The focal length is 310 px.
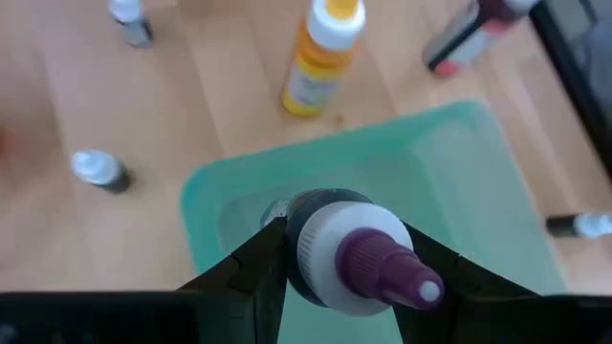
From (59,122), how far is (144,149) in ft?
0.185

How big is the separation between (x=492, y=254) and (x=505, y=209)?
4.3 cm

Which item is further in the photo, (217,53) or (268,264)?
(217,53)

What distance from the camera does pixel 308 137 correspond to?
0.241 meters

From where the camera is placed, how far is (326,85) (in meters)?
0.192

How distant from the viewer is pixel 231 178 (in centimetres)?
21.3

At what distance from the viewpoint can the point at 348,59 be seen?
0.176 meters

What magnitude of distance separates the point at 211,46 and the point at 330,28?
0.127m

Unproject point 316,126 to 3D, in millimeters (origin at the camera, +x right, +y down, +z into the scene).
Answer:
(6, -38, 244)

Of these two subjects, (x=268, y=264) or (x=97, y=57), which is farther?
(x=97, y=57)

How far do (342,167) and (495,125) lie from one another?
0.515 feet

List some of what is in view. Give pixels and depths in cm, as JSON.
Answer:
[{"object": "tray", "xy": [459, 162], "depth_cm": 26.5}, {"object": "white cap", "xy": [308, 243], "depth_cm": 8.3}]

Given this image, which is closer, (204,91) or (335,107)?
(204,91)

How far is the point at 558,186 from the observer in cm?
28.0

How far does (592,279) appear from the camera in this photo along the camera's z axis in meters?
0.262

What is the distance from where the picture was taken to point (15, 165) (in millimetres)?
191

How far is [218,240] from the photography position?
20.6 centimetres

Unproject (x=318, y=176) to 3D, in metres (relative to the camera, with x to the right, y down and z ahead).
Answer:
(0.008, 0.001, 0.233)
